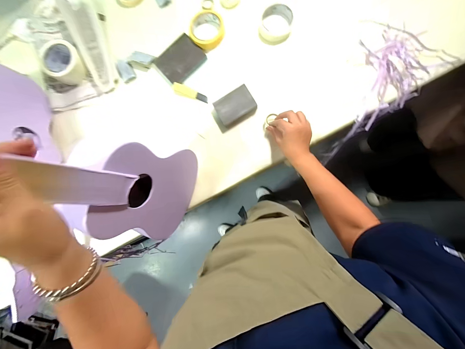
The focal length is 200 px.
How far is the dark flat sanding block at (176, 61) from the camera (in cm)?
53.5
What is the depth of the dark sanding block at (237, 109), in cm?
50.6
